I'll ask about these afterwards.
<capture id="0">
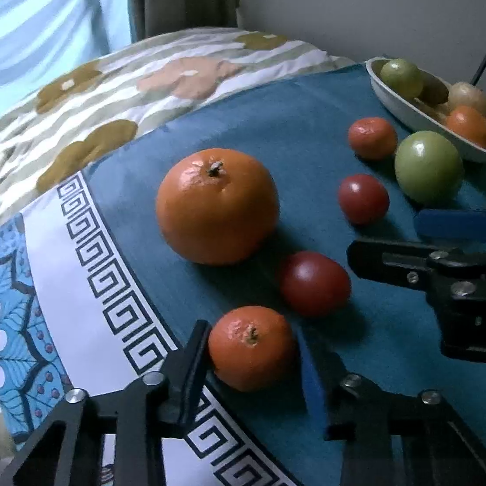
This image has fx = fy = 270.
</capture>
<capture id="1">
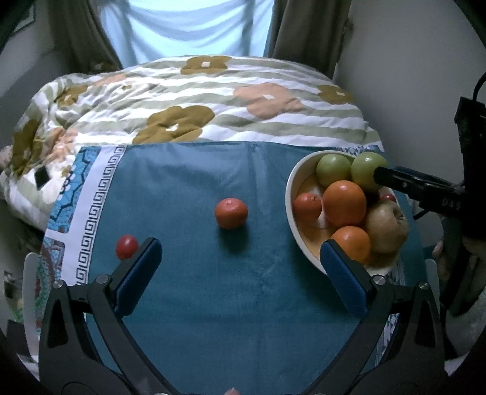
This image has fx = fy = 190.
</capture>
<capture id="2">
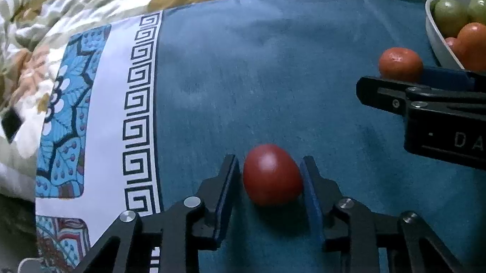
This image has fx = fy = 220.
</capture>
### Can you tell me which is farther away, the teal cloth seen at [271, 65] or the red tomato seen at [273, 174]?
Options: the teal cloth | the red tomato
the teal cloth

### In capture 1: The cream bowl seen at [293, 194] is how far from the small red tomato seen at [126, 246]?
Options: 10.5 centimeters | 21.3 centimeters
21.3 centimeters

